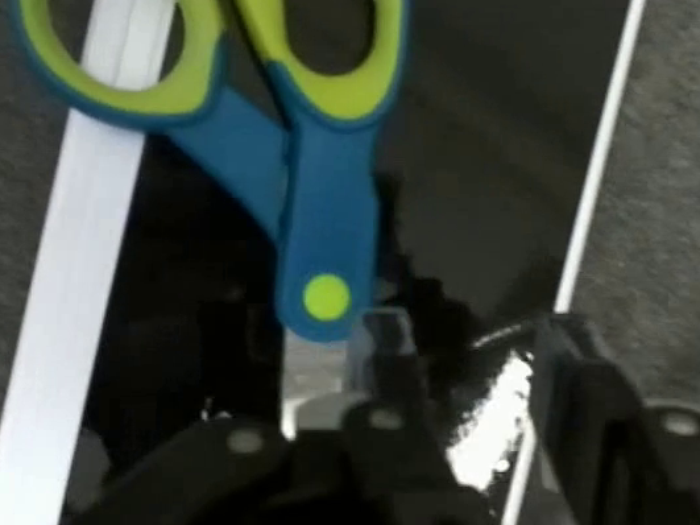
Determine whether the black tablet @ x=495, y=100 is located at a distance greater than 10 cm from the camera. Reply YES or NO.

YES.

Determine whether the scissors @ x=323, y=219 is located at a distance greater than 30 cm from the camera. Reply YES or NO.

NO.

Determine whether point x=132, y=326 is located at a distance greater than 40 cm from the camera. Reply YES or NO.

NO.

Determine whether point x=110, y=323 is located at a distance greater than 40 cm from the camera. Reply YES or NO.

NO.

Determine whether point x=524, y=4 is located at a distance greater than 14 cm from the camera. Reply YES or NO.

YES.

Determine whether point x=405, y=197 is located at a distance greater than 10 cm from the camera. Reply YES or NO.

YES.

